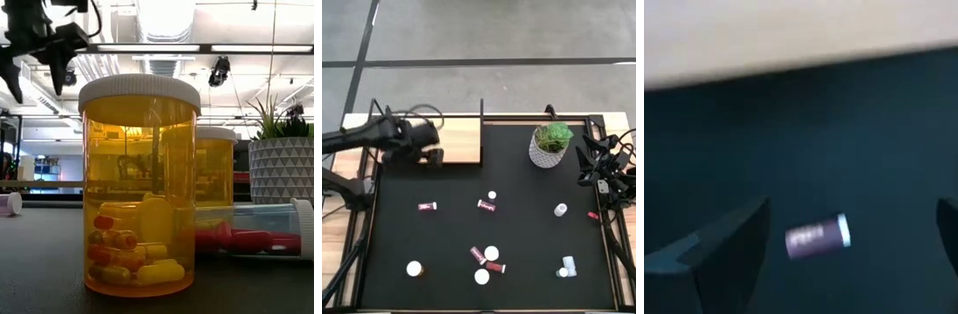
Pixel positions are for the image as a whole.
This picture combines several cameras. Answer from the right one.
gripper advance to level with the toppled maroon bottle located at [819, 236] - 14 cm.
lateral correction for the toppled maroon bottle located at [819, 236] - Left.
wrist image vertical delta from the gripper's centerline to the toppled maroon bottle located at [819, 236] - 11 cm down.
